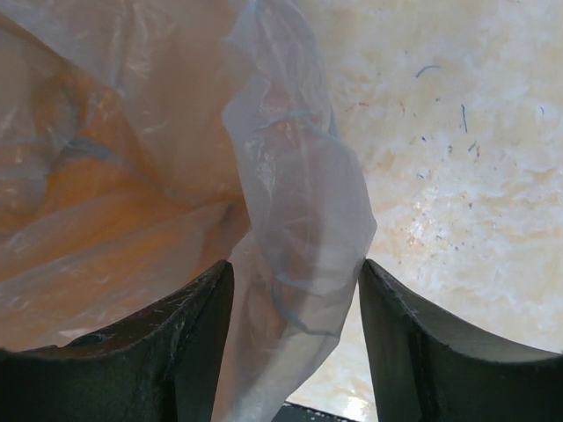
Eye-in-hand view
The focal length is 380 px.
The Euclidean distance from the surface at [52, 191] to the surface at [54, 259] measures 2.2 inches.
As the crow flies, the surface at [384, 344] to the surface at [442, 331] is 1.2 inches.
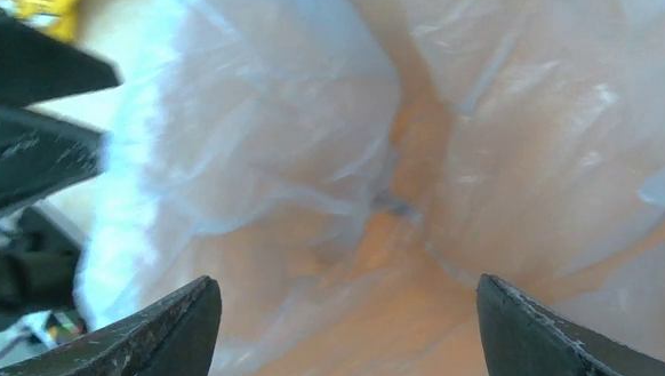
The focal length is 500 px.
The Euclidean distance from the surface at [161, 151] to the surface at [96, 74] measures 4.9 inches.
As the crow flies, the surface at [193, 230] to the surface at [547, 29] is 6.8 inches.
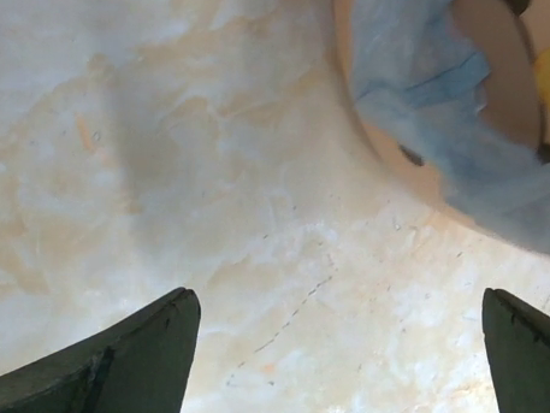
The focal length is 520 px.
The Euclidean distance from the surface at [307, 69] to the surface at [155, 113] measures 2.6 inches.
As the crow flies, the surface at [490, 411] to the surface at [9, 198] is 11.2 inches.
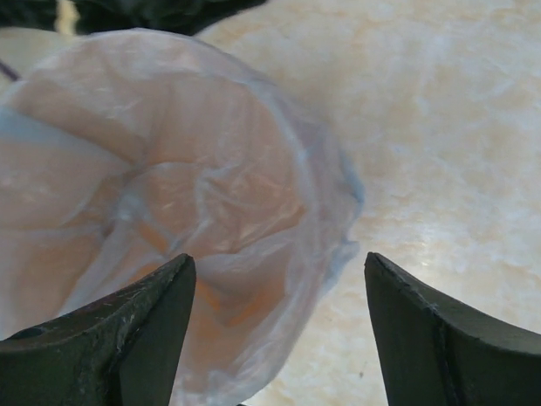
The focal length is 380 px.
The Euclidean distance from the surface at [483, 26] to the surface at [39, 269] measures 19.3 inches.
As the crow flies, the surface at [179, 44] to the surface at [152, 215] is 6.5 inches.
